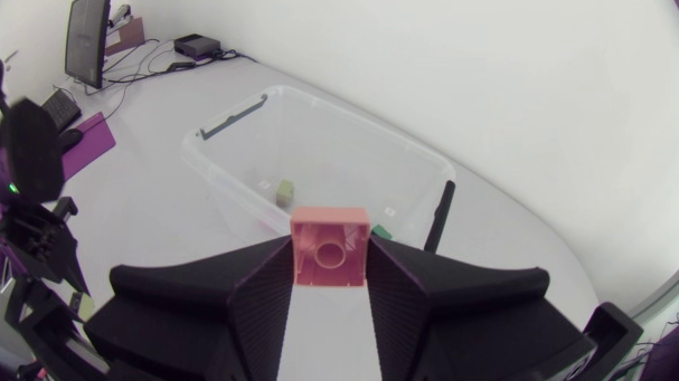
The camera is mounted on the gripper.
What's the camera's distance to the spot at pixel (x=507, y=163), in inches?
It's roughly 20.8 inches from the lens.
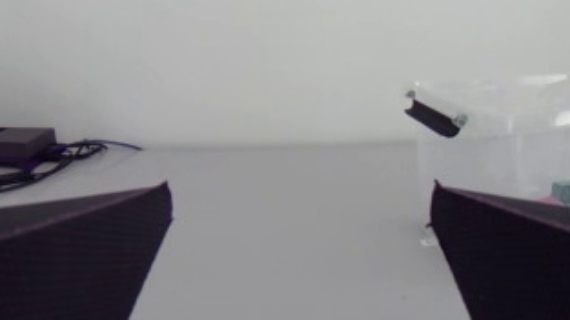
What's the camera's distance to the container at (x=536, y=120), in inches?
It's roughly 10.9 inches from the lens.
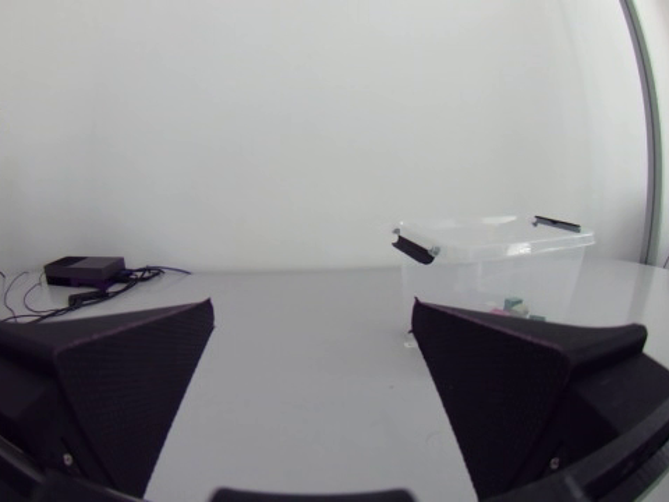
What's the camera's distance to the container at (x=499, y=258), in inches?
It's roughly 11.6 inches from the lens.
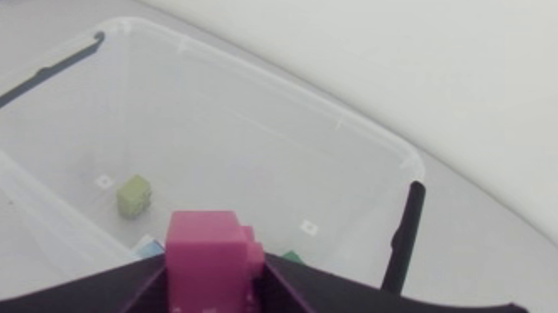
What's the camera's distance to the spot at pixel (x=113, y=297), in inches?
It's roughly 2.2 inches from the lens.
